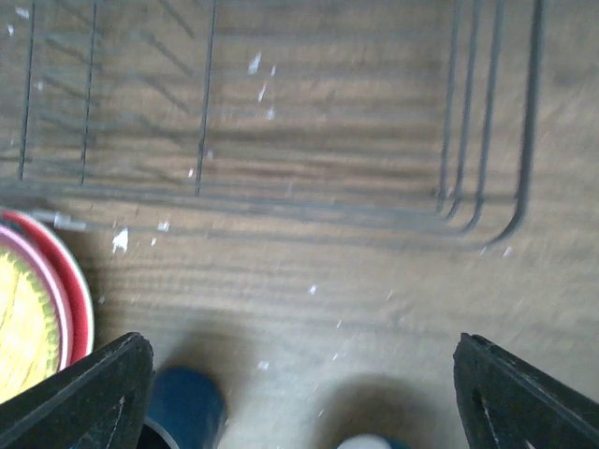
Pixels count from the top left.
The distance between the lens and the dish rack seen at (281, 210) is 30.8 cm.
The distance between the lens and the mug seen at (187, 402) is 27.1 cm.
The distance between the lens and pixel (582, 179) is 27.5 cm.
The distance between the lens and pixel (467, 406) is 8.7 cm.
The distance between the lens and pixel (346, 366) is 30.0 cm.
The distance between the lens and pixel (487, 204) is 28.5 cm.
